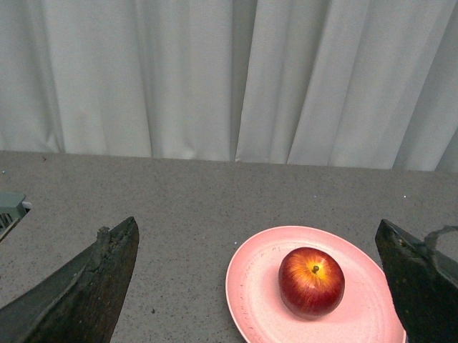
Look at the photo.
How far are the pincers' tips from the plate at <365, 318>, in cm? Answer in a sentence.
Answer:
The Euclidean distance from the gripper fingertips to the plate at <365, 318> is 35.3 centimetres.
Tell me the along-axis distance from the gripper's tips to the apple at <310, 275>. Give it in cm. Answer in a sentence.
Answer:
In the gripper's forward direction, the gap from the tips to the apple at <310, 275> measures 15.5 centimetres.
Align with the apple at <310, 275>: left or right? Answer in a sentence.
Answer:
Relative to my fingers, the apple at <310, 275> is on my right.
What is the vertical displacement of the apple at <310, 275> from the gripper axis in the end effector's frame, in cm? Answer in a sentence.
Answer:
The up/down move of the end effector in its own frame that lines it up with the apple at <310, 275> is 20.5 centimetres down.
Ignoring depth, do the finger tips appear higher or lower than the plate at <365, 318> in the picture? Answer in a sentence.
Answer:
In the picture, the finger tips appear higher than the plate at <365, 318>.
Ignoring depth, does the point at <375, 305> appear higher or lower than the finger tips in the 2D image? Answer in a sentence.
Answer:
The point at <375, 305> is lower in the 2D image.
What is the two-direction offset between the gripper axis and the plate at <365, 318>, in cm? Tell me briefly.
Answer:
It's 16.7 centimetres right and 27.5 centimetres down.
